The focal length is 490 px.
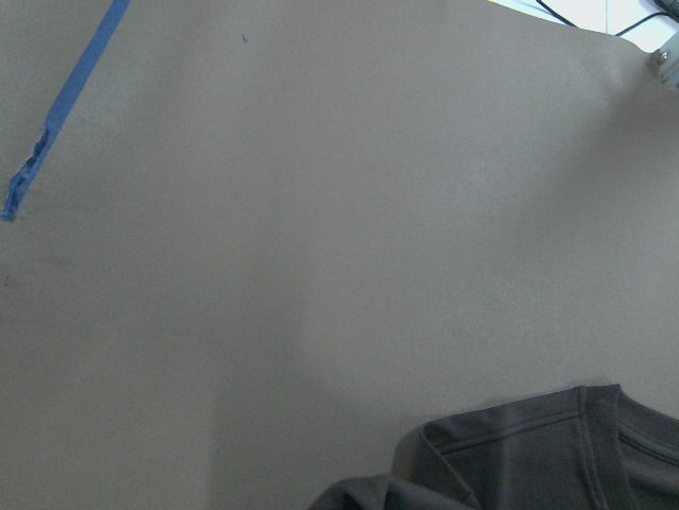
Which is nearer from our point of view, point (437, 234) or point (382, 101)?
point (437, 234)

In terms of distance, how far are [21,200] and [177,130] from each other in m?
0.086

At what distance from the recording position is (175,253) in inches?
9.92

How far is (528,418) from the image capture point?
0.832 ft

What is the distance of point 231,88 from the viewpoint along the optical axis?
0.964 feet

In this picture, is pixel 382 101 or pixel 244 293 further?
pixel 382 101

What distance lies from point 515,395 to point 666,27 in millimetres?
524

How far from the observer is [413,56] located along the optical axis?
0.329 metres

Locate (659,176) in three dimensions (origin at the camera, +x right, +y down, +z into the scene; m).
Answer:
(0.215, -0.055, 0.331)

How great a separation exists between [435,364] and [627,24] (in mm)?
503

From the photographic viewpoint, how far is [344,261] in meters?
0.268

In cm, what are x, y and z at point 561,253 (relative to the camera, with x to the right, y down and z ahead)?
(13.3, -0.3, 29.5)

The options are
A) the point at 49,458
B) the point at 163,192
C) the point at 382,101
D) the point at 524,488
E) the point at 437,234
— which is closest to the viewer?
the point at 49,458

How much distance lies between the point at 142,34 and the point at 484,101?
0.717 ft

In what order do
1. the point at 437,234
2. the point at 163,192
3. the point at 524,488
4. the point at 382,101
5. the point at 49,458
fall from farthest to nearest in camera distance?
1. the point at 382,101
2. the point at 437,234
3. the point at 163,192
4. the point at 524,488
5. the point at 49,458

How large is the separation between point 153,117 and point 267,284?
117 mm

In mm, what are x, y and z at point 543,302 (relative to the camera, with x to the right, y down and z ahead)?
(116, 25, 281)

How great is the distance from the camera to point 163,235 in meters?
0.254

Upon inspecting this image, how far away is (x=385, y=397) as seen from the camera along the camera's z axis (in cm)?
24.6

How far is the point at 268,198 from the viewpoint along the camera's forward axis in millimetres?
273

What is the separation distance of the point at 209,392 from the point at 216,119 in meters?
0.152

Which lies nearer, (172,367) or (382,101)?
(172,367)

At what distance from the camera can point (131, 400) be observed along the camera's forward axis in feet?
0.735
